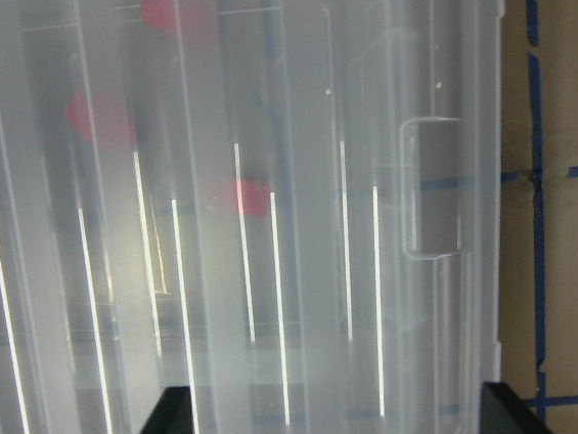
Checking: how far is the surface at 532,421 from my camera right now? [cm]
11.8 cm.
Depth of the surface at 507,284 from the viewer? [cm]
46.2 cm.
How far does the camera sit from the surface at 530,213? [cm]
44.9 cm.
